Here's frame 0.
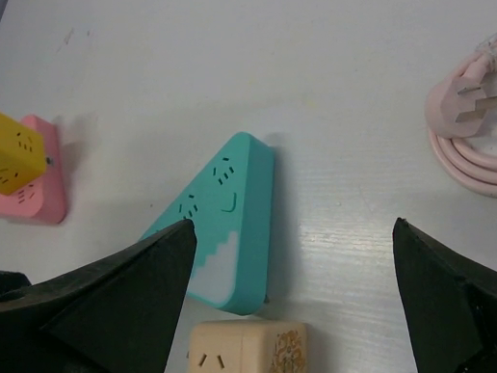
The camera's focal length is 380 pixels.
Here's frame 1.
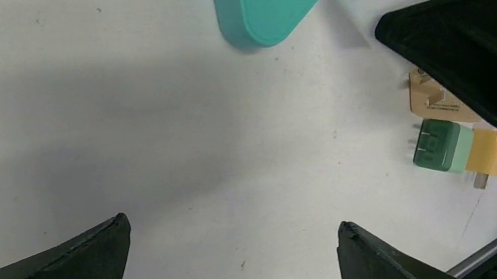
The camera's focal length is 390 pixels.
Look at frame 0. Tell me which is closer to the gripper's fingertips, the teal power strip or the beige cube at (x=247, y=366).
the beige cube
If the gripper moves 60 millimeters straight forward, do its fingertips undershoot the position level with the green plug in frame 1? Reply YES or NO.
YES
